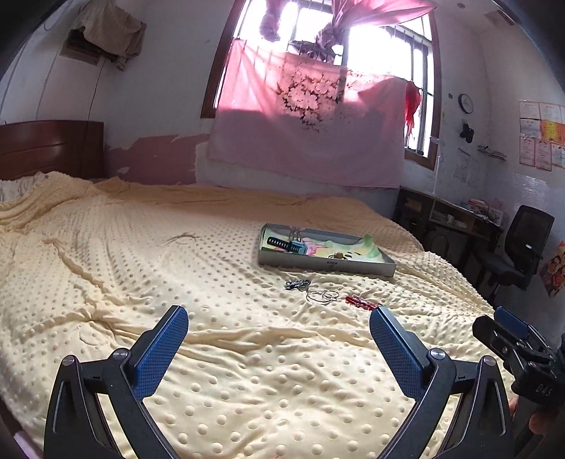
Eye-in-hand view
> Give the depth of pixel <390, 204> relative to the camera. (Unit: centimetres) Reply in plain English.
143.9 cm, roughly.
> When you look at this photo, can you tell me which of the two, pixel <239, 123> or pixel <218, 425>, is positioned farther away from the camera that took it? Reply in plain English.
Pixel <239, 123> is the more distant one.
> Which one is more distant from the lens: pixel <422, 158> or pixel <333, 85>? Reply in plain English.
It would be pixel <422, 158>.
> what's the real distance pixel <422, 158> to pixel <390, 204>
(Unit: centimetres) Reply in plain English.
The distance is about 49.9 cm.
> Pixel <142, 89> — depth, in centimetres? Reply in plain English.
Somewhere near 106.3 cm.
